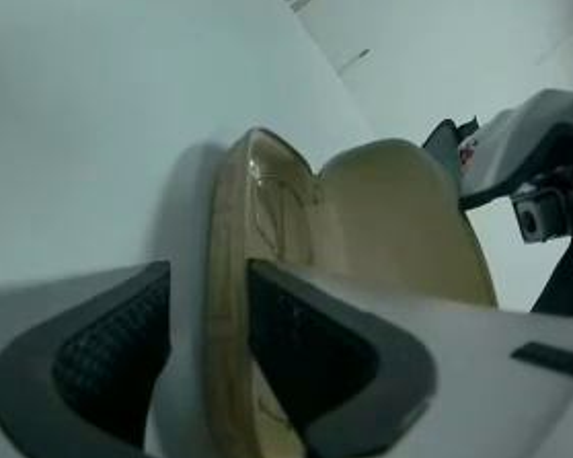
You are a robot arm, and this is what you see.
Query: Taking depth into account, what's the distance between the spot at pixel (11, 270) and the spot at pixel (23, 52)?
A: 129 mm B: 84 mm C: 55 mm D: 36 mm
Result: B
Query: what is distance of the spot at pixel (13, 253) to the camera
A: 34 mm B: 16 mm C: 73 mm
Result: C
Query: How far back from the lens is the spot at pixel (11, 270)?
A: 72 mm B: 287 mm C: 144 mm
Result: A
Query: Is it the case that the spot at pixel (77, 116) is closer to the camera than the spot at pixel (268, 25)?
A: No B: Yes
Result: B
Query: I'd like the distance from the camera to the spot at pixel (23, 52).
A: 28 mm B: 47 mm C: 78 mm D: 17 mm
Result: C
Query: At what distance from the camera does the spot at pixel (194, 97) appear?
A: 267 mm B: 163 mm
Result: B
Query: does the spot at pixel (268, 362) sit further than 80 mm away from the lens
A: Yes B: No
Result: A
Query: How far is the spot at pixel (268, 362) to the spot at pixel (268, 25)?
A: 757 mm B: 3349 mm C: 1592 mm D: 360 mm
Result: D
